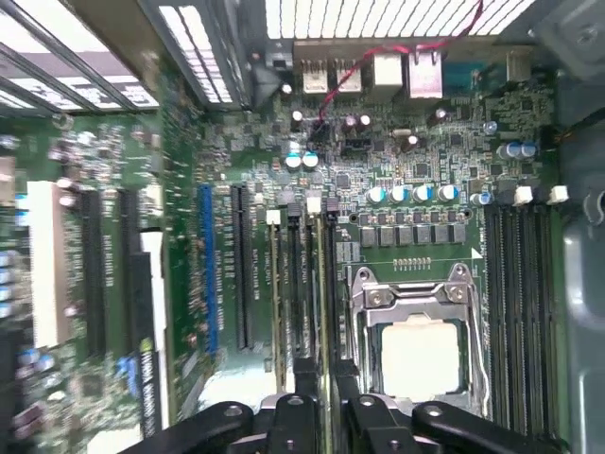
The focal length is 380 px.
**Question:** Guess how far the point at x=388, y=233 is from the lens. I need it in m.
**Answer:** 0.210 metres.

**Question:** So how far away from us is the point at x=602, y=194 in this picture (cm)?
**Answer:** 19.2 centimetres.

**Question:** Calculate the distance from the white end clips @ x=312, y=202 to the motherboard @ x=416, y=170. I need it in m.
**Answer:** 0.067 metres.

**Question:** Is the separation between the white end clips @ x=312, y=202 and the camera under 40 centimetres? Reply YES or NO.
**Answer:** YES.

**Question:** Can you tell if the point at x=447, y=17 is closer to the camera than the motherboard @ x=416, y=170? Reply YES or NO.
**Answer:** YES.

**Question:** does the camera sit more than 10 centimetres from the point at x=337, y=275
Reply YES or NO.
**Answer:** YES.

